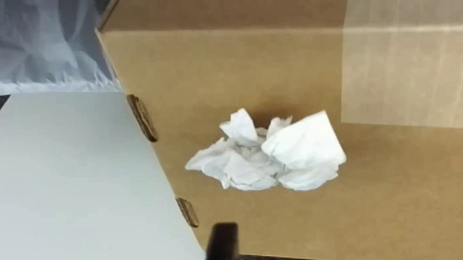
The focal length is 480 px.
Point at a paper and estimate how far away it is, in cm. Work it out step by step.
Location: (289, 154)
Edges: (204, 148), (343, 152)
Size in pixels = sqrt((343 - 204)^2 + (152 - 148)^2) = 139 px
True size: about 7.0 cm
Depth = focal length * true size / size in pixels = 480 * 7.0 / 139 = 24.2 cm
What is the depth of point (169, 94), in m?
0.260
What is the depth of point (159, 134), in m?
0.288
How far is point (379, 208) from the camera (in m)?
0.313
